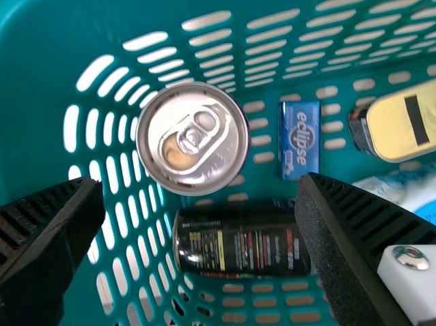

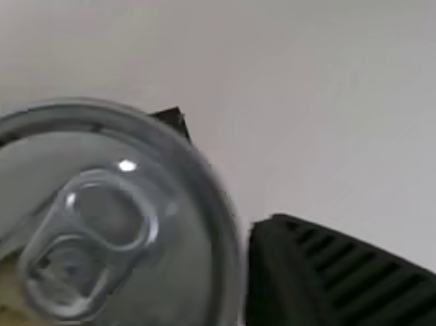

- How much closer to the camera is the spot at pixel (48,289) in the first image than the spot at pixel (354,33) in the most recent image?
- 18.8 centimetres.
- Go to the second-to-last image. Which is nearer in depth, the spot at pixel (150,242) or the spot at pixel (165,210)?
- The spot at pixel (150,242).
